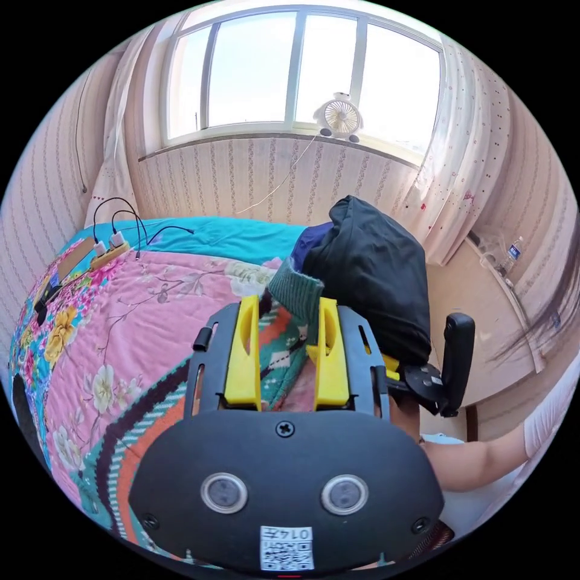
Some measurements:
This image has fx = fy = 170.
<question>Could you estimate how far point [272, 391] is from the camera (centimeters)? Roughly is fine.</question>
<answer>approx. 28 cm</answer>
<question>How far is point [347, 177] to point [376, 164] (centimeters)? Roughly is fine.</question>
<answer>approx. 24 cm</answer>
<question>Estimate depth: point [169, 335]. (Unit: centimeters) Roughly is fine.</question>
<answer>approx. 33 cm</answer>
<question>Point [376, 164] vs point [214, 226]: is the first one farther from the camera?</question>
<answer>yes</answer>
<question>Find the distance between point [295, 395] and the camera. (Unit: centimeters) Roughly is fine.</question>
<answer>approx. 28 cm</answer>
